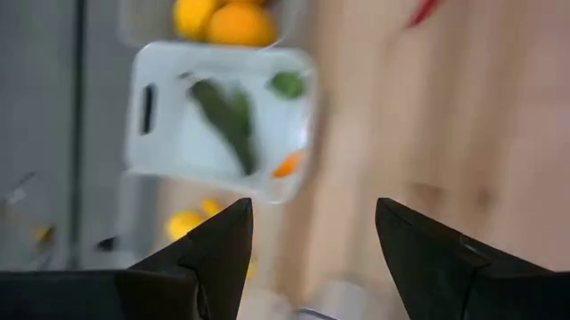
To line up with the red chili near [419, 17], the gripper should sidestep right.
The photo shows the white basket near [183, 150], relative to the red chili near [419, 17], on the left.
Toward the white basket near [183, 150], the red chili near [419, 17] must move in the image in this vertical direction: down.
